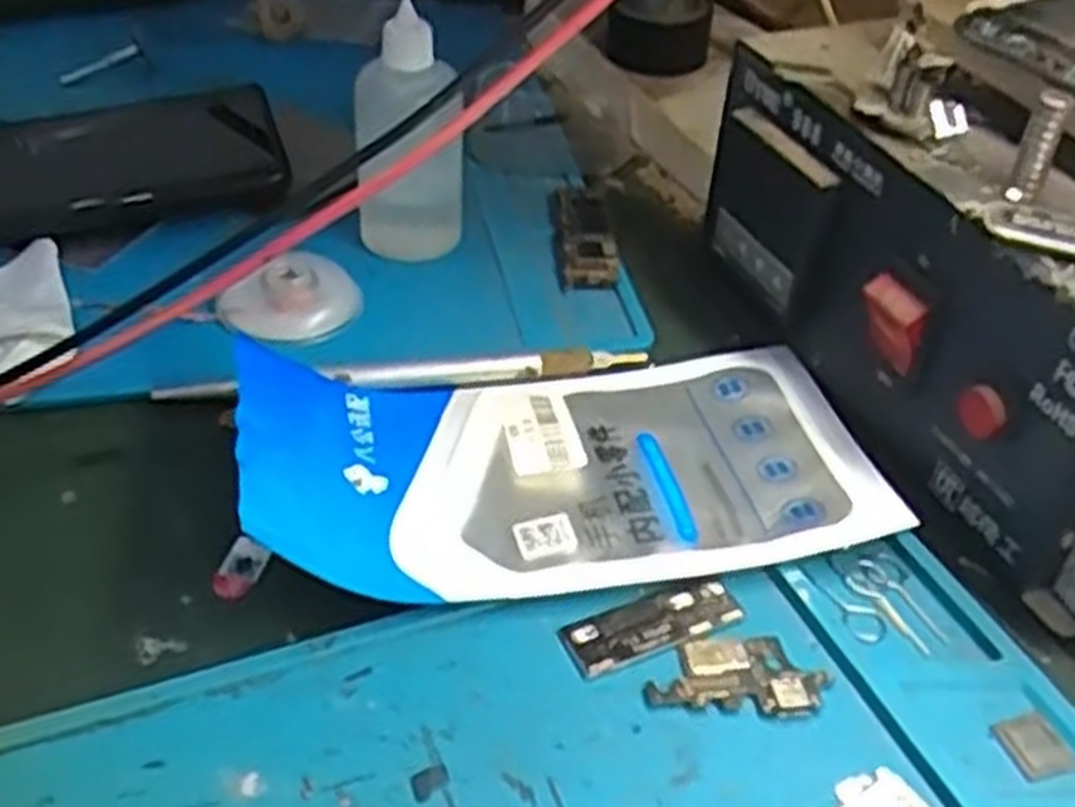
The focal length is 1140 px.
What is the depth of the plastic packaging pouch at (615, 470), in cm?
30.1
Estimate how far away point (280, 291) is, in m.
0.347
